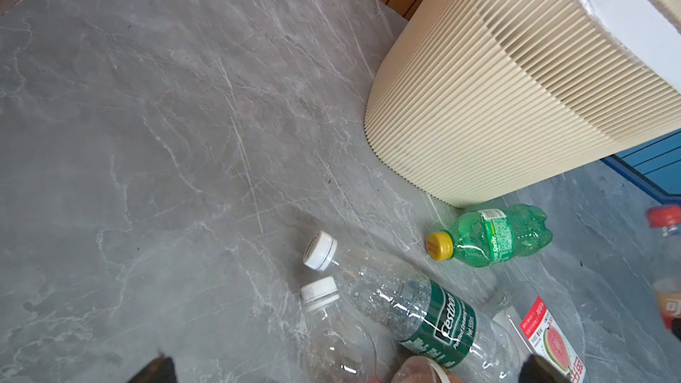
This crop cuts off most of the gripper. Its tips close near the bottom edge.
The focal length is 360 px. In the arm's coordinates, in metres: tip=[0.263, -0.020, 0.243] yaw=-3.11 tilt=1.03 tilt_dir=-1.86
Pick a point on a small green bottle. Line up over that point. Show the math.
Small green bottle: at (491, 236)
Going straight down, the gripper lands at: (203, 379)
Gap right in the picture: about 0.279 m
Gap up in the picture: about 0.131 m
Picture right, in the arm's axes = (cos(yaw), sin(yaw)) = (cos(-3.11), sin(-3.11)) = (-1.000, -0.032)
Picture up, in the arm's axes = (-sin(yaw), cos(yaw)) = (0.032, -1.000)
Move = gap right * picture right + gap up * picture up = 0.279 * (-1.000, -0.032) + 0.131 * (0.032, -1.000) = (-0.275, -0.140) m
Goal = tip + move = (0.263, -0.020) + (-0.275, -0.140) = (-0.012, -0.160) m
Length of the move = sqrt((-0.275)^2 + (-0.140)^2) = 0.309 m
Lined up before the move (within 0.02 m)? 0.309 >= 0.02, so no
